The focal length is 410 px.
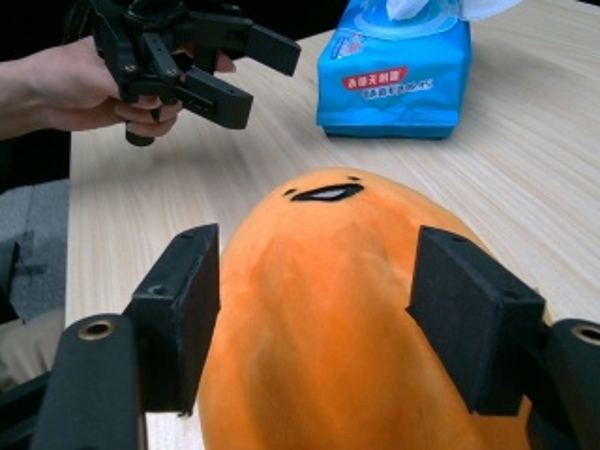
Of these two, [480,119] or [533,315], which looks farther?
[480,119]

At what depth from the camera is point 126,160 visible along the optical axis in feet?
1.24

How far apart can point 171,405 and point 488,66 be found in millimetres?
443

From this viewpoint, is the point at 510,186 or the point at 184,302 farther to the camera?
the point at 510,186

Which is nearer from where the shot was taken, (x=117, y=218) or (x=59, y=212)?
(x=117, y=218)

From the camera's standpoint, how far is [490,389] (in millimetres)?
75

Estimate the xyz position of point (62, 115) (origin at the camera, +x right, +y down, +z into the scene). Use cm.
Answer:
(-18.3, -8.5, 30.2)

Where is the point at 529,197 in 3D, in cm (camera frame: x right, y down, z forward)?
(15.3, -1.8, 28.0)

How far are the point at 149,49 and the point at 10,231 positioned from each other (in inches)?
58.95

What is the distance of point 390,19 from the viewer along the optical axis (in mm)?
347

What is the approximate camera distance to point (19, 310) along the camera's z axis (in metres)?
1.13

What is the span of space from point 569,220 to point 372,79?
16.6 centimetres

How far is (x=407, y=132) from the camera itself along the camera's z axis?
330 mm

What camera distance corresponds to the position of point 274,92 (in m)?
0.43

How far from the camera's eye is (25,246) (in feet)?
4.33

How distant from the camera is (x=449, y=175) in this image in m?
0.31

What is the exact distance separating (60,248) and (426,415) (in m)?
1.46

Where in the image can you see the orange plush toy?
(330, 310)
